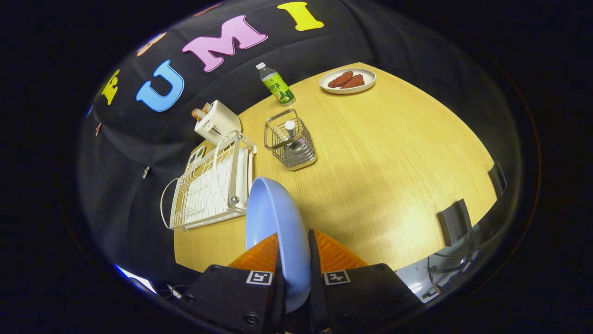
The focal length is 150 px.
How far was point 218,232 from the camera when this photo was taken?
33.7 centimetres

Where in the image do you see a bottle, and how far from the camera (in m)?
[275, 84], 0.402 m

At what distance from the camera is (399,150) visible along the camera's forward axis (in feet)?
0.752

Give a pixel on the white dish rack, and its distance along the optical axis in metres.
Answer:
(211, 186), 0.436 metres

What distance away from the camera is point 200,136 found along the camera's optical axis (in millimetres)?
763

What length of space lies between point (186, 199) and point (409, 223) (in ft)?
2.403

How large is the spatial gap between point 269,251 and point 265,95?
801mm

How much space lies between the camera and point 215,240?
329 millimetres

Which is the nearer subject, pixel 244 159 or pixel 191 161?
pixel 244 159

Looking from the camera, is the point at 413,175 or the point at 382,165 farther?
the point at 382,165

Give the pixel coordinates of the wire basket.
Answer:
(291, 139)

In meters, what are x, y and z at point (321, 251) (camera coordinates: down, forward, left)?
(0.067, 0.098, -0.016)

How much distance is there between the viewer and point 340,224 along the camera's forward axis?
0.229 m

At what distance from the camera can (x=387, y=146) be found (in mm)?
246

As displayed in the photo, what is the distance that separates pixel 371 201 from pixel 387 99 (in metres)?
0.295

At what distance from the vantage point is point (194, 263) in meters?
0.325

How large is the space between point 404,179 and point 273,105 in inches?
21.37

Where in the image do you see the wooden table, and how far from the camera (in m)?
(394,162), 0.226 m

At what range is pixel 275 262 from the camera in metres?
0.083

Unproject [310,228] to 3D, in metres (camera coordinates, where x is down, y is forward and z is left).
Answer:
(0.110, 0.249, -0.018)

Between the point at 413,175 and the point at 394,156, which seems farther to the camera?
the point at 394,156

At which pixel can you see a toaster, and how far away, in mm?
(216,121), 437 mm

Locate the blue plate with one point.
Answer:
(273,222)
